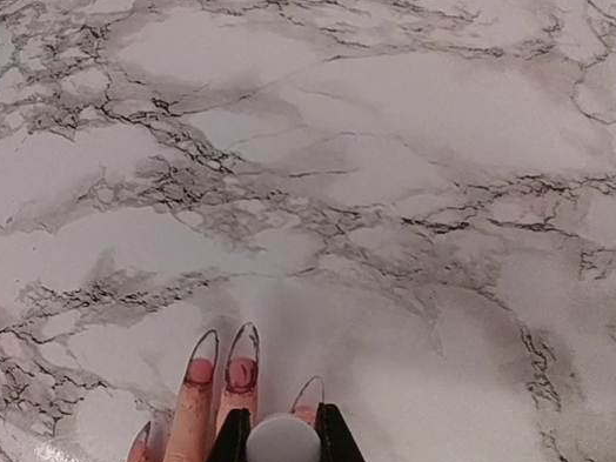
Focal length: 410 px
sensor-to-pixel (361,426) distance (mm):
157
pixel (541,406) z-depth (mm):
148
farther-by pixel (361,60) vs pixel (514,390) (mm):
47
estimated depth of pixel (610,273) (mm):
157
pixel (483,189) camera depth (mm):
175
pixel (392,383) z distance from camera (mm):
160
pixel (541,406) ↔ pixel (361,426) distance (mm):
81
